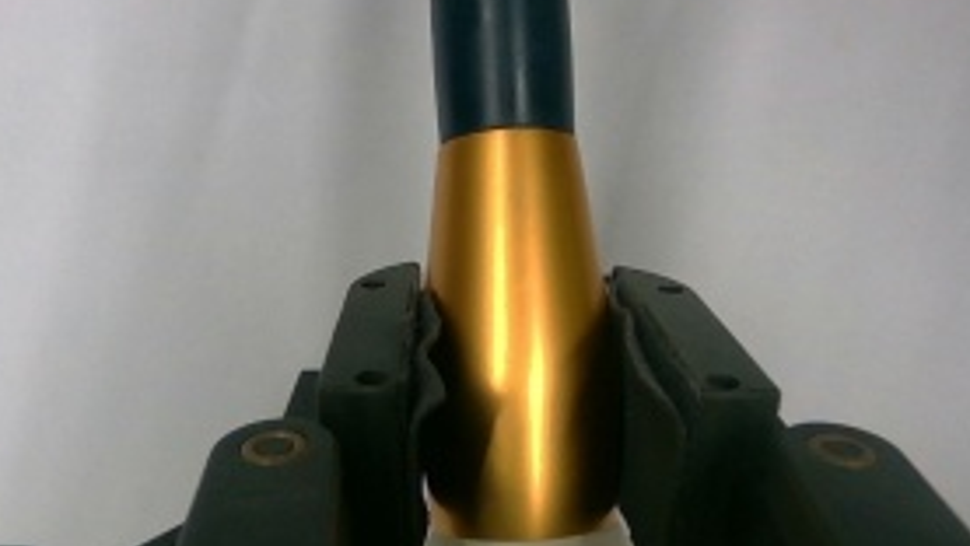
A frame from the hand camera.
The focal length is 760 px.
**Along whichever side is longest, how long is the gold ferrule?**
45 millimeters.

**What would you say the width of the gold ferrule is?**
19 millimeters.

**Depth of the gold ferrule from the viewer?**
82 millimeters.

